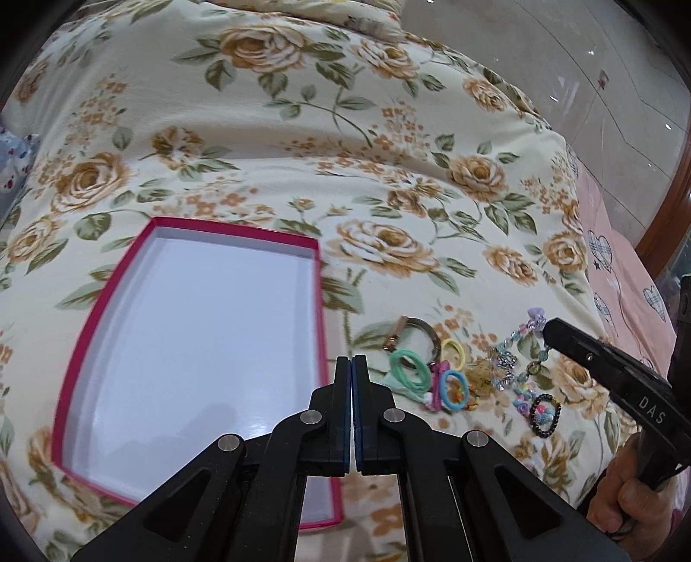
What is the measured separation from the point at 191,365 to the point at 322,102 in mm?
484

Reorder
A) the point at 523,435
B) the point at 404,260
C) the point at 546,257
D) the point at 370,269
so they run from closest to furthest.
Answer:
1. the point at 523,435
2. the point at 370,269
3. the point at 404,260
4. the point at 546,257

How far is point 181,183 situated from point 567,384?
66.5 centimetres

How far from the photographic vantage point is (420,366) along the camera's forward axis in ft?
0.786

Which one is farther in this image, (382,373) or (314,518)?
(382,373)

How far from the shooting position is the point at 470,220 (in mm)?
522

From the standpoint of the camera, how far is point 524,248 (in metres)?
0.558

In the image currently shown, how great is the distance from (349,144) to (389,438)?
525 mm

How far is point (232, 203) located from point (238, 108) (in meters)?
0.198

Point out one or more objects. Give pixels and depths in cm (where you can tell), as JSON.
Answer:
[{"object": "metal key ring", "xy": [417, 330]}, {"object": "green hair tie", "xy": [408, 365]}, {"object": "yellow hair tie", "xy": [454, 350]}, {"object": "dark beaded oval charm", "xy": [545, 415], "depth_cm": 22.4}, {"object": "floral quilt", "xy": [302, 129], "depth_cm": 41.8}, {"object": "blue hair tie", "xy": [456, 389]}]

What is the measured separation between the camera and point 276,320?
246 mm

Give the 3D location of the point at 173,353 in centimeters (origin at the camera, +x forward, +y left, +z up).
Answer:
(18.5, 14.9, -4.9)

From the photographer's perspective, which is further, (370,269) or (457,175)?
(457,175)

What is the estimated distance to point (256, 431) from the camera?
0.561 feet

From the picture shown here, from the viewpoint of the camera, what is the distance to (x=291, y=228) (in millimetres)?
336

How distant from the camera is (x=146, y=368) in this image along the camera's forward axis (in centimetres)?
16.6

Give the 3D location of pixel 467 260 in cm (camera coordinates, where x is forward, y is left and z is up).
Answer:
(41.0, -19.5, 5.9)

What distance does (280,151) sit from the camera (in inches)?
17.10
